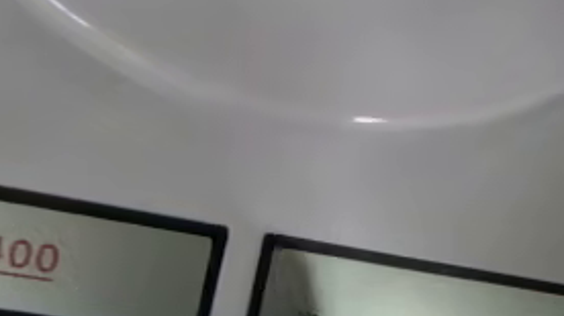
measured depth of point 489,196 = 11 centimeters
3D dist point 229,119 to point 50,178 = 3 centimeters
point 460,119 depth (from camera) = 10 centimeters
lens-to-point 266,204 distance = 10 centimeters
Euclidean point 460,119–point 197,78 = 4 centimeters
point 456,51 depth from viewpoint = 10 centimeters
